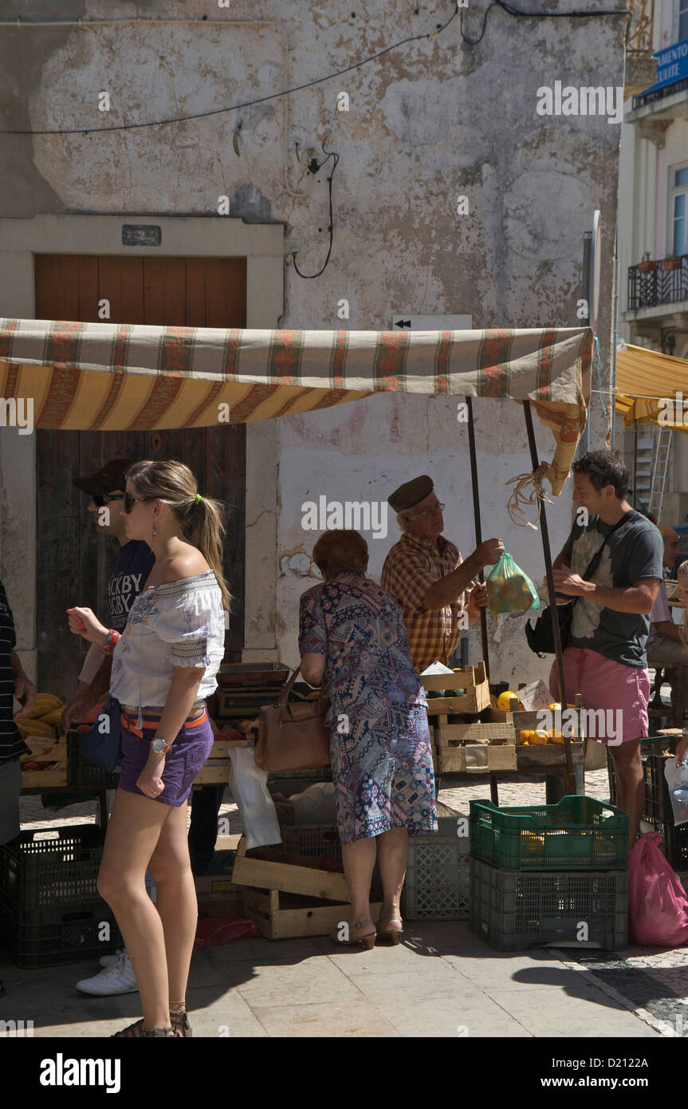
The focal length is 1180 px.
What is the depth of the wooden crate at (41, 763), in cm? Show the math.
Endpoints: (41, 736), (41, 790)
Actual span ≈ 22.5 cm
Span in the image = 790 - 736 = 54 px
Distance = focal length × actual span / span in the image = 1180 × 22.5 / 54 = 491.7 cm
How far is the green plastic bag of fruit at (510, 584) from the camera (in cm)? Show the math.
Endpoints: (504, 550), (504, 614)
Actual span ≈ 30.0 cm
Span in the image = 614 - 550 = 64 px
Distance = focal length × actual span / span in the image = 1180 × 30.0 / 64 = 553.1 cm
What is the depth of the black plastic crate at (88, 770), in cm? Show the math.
Endpoints: (85, 731), (85, 791)
Actual span ≈ 24.7 cm
Span in the image = 791 - 731 = 60 px
Distance = focal length × actual span / span in the image = 1180 × 24.7 / 60 = 485.8 cm
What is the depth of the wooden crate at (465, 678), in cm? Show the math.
Endpoints: (426, 698), (489, 686)
Actual span ≈ 29.2 cm
Span in the image = √((489 - 426)² + (698 - 686)²) = 64 px
Distance = focal length × actual span / span in the image = 1180 × 29.2 / 64 = 538.4 cm
